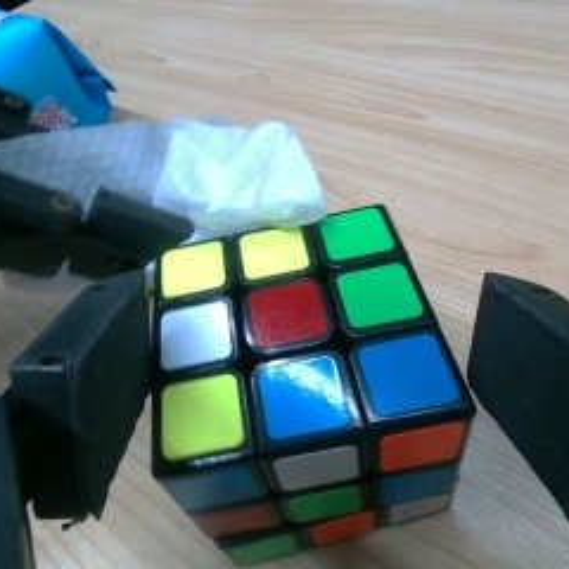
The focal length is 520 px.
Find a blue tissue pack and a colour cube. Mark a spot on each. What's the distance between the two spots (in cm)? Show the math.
Blue tissue pack: pixel (22, 58), depth ≈ 22.3 cm
Colour cube: pixel (314, 404), depth ≈ 7.8 cm
Gap across the image ≈ 16.1 cm
Depth gap = 22.3 - 7.8 = 14.5 cm
Total distance = √(gap across the image² + depth gap²) = √(16.1² + 14.5²) = 21.7 cm
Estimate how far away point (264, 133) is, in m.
0.131
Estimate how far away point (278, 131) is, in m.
0.130
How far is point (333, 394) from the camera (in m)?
0.079
